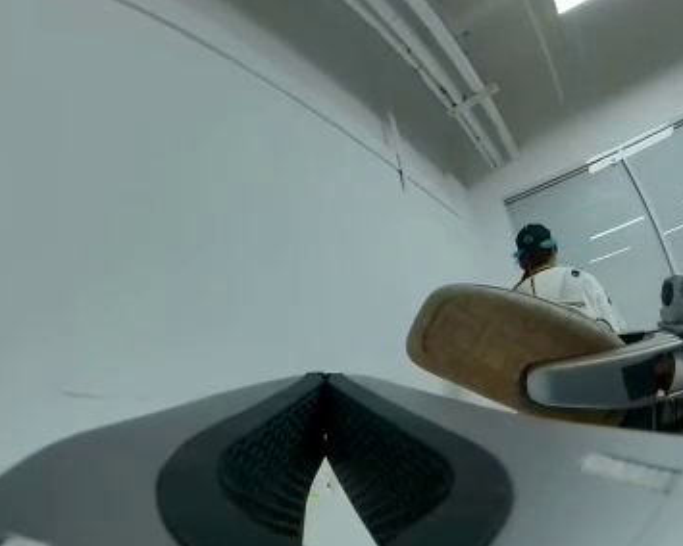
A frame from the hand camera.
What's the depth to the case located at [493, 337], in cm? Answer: approx. 17.6 cm
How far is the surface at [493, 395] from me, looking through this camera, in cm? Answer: approx. 18.2 cm
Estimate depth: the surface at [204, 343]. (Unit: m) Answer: approx. 0.572 m
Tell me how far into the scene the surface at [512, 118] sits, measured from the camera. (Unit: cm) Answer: approx. 223.0 cm
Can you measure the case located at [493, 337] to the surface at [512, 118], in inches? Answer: approx. 114.3 in
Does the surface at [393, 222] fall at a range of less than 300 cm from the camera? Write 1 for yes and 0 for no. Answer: 1
